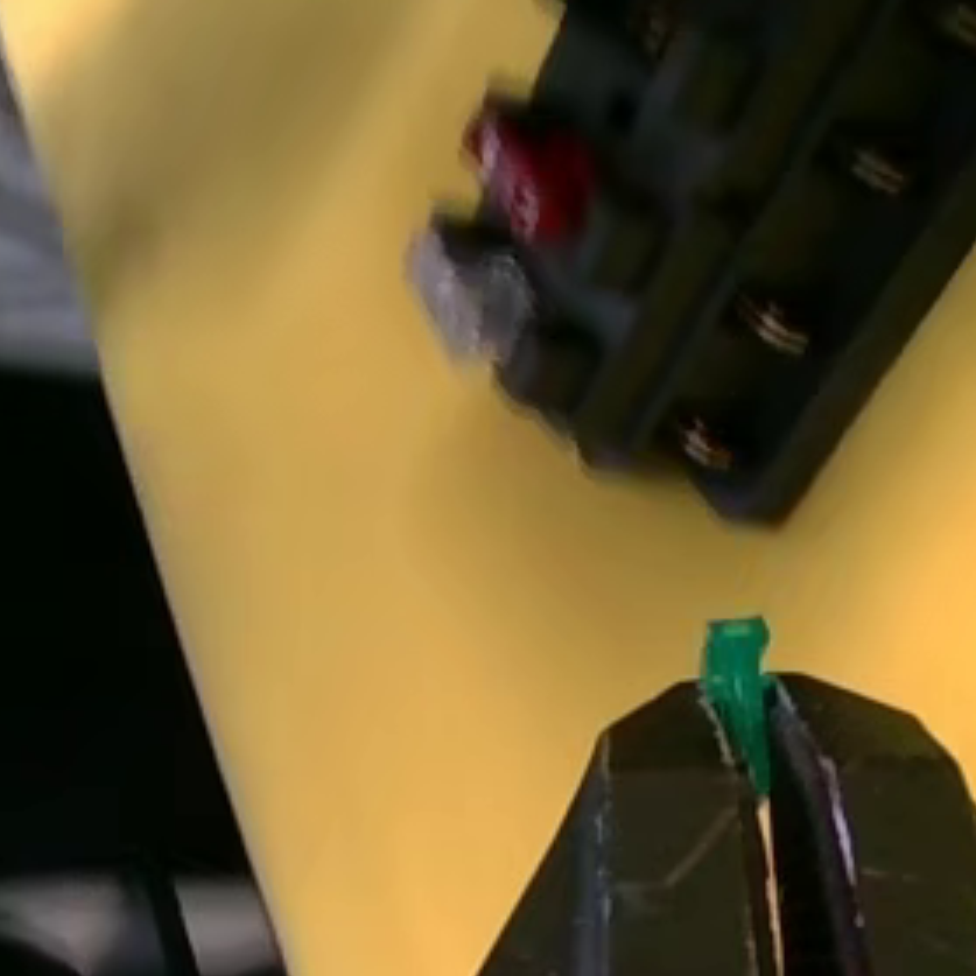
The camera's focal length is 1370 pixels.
required jaw opening for the red fuse at 533,173 ... 1.1 cm
measured depth of the green fuse at 736,687 ... 9.6 cm
